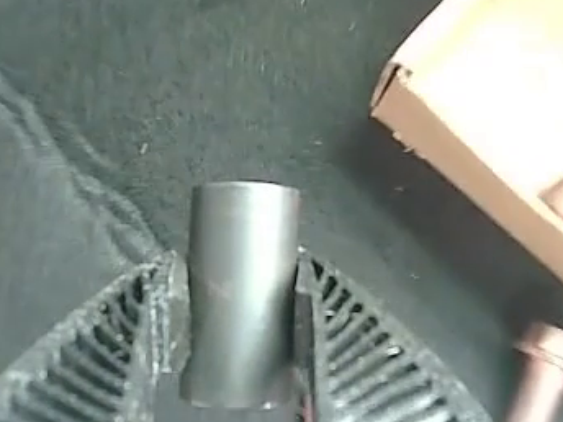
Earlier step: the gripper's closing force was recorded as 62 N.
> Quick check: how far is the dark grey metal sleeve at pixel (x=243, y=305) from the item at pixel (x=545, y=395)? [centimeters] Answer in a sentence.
It comes to 12.7 centimeters.
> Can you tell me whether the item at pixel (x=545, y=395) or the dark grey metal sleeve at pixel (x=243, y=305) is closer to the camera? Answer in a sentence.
The dark grey metal sleeve is nearer the lens.
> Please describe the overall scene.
A gripper with two dark, ribbed fingers holds a smooth grey metal cylinder above a dark surface scattered with small specks. Part of an open, pale orange-tan box is visible at the upper right, and a pinkish, copper-toned object is partly visible at the lower right.
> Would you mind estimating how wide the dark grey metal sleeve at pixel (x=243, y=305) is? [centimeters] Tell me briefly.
Something like 1.8 centimeters.
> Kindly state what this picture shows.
The picture shows a gripper with ribbed fingers holding a grey metal cylinder above a dark surface, with part of a pale box nearby.
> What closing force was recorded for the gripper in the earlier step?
62 N
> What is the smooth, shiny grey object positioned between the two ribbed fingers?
A metal cylinder
